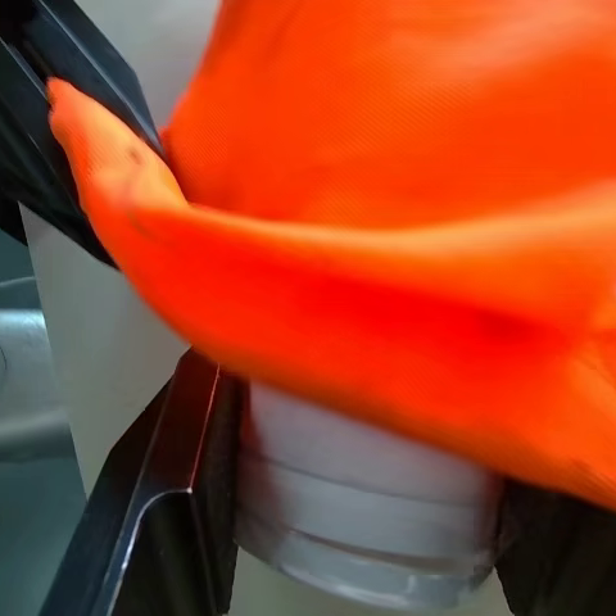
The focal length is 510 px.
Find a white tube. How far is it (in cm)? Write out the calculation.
Pixel: (367, 507)
Opposite edges: (239, 468), (492, 561)
Span in the image = √((492 − 239)² + (561 − 468)²) = 270 px
Actual span ≈ 3.7 cm
Depth = focal length × actual span ÷ span in the image = 510 × 3.7 ÷ 270 = 7.0 cm
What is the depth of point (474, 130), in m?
0.06
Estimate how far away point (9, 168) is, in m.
0.09
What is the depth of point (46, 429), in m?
0.30
